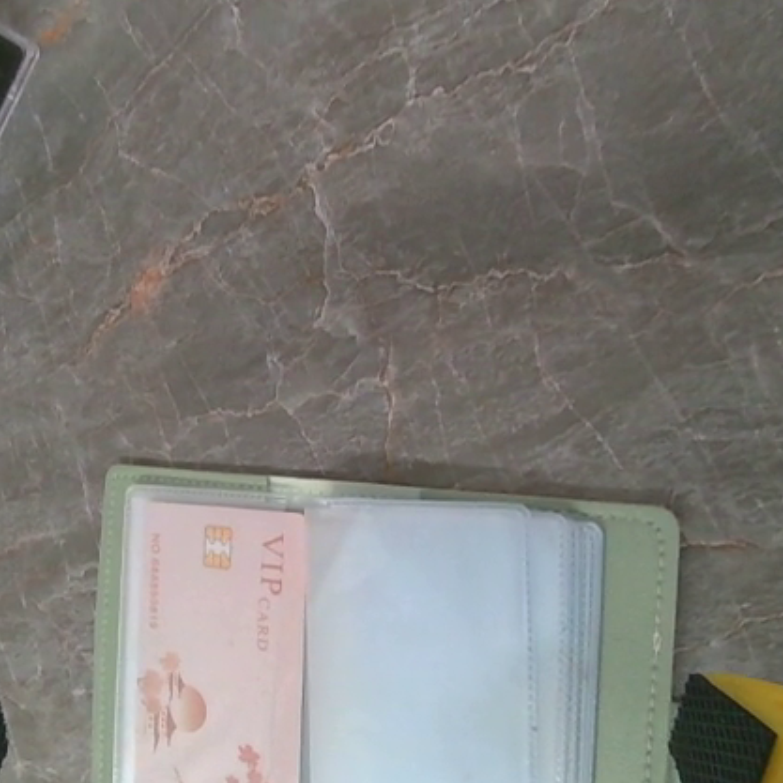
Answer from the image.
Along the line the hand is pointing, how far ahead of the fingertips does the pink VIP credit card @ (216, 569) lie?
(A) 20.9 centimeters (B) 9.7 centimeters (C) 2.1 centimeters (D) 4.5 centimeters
B
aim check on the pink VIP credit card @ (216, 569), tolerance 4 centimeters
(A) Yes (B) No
B
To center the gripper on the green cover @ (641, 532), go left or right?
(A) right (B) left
A
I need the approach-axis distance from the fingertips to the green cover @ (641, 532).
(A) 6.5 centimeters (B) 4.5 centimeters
A
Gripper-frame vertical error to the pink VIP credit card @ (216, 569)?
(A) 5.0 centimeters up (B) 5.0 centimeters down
B
